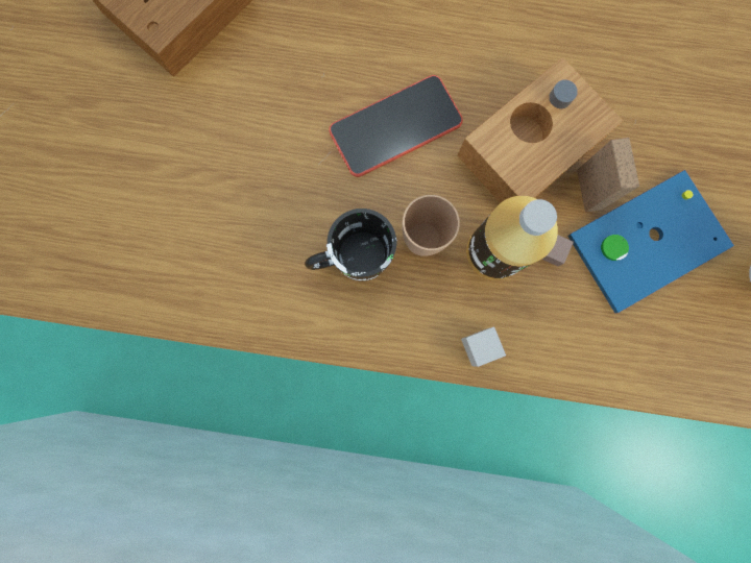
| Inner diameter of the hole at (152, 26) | 13 millimeters |
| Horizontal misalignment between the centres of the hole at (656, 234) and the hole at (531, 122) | 198 millimeters |
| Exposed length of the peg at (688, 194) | 6 millimeters |
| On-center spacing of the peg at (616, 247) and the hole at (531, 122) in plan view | 173 millimeters |
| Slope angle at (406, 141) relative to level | 0° |
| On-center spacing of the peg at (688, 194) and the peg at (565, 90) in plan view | 192 millimeters |
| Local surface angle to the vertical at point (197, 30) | 0° |
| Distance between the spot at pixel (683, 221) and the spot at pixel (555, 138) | 192 millimeters |
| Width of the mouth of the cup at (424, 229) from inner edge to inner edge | 56 millimeters |
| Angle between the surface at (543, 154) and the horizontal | 0° |
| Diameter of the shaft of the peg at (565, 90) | 27 millimeters |
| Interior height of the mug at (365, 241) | 73 millimeters |
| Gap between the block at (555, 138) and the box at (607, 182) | 7 millimeters |
